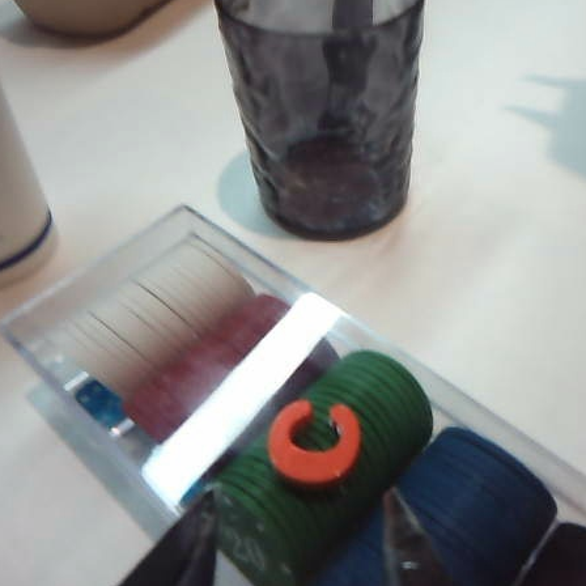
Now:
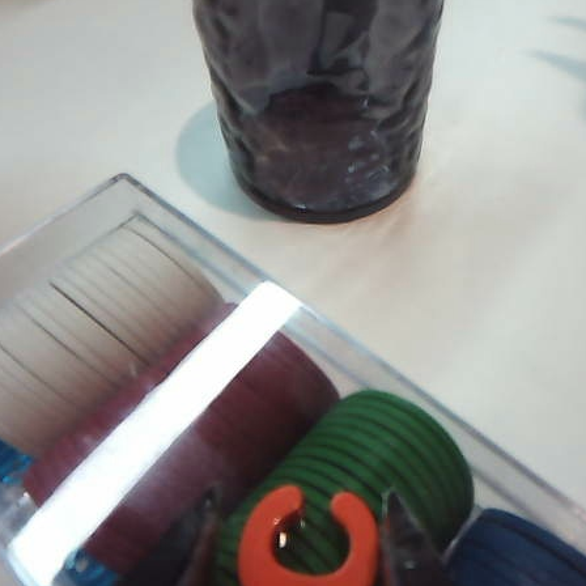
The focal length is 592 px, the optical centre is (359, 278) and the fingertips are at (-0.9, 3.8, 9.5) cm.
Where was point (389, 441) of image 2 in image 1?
[370, 380]
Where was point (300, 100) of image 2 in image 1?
[312, 148]
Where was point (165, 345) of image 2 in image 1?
[214, 323]
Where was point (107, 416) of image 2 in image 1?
[177, 367]
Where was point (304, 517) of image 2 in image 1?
[311, 422]
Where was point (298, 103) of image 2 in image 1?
[311, 151]
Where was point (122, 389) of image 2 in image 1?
[184, 353]
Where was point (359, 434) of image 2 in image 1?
[349, 376]
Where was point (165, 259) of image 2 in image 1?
[214, 264]
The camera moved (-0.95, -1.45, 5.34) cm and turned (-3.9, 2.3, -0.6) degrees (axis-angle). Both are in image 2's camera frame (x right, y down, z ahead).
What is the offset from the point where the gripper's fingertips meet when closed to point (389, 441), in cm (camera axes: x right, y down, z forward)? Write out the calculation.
Same point in image 1: (370, 380)
Lens distortion: small
Without the rotation = (370, 380) rotated by (3.9, -2.3, 0.6) degrees = (345, 339)
Parallax in y = 339 - 441 = -102 px
Pixels from centre = 339 - 278 = 61 px
Depth = (focal length * move down - pixels from centre * move ahead) / parallax = (592 * (-1.45) - 61 * 5.34) / (-102) = (-858.4 - 325.74) / (-102) = -1184.14 / (-102) = 11.6 cm
Right of the camera = (x - centre x) * depth / focal length = (389 - 359) * 11.6 / 592 = 0.6 cm
Down from the camera = (y - centre y) * depth / focal length = (441 - 278) * 11.6 / 592 = 3.2 cm
From the fingertips = (right, down, depth) - fingertips = (0.6, 3.2, 11.6) - (-0.9, 3.8, 9.5) = (1.5, -0.6, 2.1) cm
Between the fingers? no
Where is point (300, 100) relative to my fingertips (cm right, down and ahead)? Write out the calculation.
Same point in image 1: (312, 148)
Lens distortion: small
Without the rotation = (312, 148) rotated by (3.9, -2.3, 0.6) degrees = (289, 104)
Parallax in x = 289 - 300 = -11 px
Pixels from centre = 289 - 359 = -70 px
Depth = (focal length * move right - pixels from centre * move ahead) / parallax = (592 * (-0.95) - (-70) * 5.34) / (-11) = (-562.4 - (-373.8)) / (-11) = -188.6 / (-11) = 17.1 cm
Right of the camera = (x - centre x) * depth / focal length = (300 - 359) * 17.1 / 592 = -1.7 cm
Down from the camera = (y - centre y) * depth / focal length = (100 - 278) * 17.1 / 592 = -5.1 cm
From the fingertips = (right, down, depth) - fingertips = (-1.7, -5.1, 17.1) - (-0.9, 3.8, 9.5) = (-0.8, -8.9, 7.6) cm
Between the fingers? no
